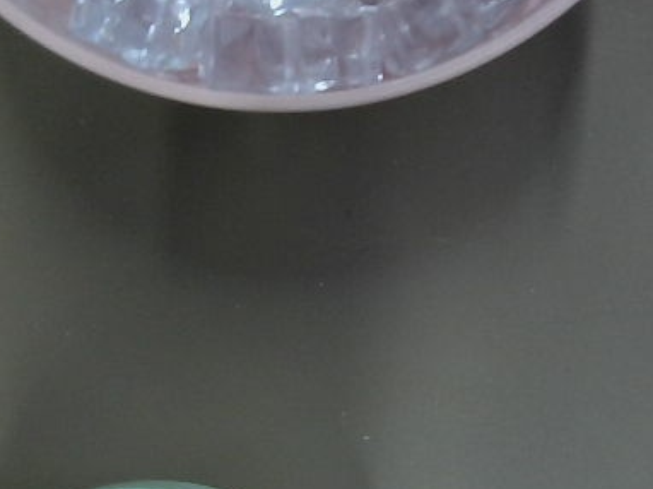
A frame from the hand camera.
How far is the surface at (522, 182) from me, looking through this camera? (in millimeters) 269
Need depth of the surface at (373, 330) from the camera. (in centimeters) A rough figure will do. 27
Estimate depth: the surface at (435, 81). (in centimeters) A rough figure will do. 17
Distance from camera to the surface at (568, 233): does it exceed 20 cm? Yep.
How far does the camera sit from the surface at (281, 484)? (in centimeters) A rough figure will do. 28
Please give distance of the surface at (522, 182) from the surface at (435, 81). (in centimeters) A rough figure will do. 11
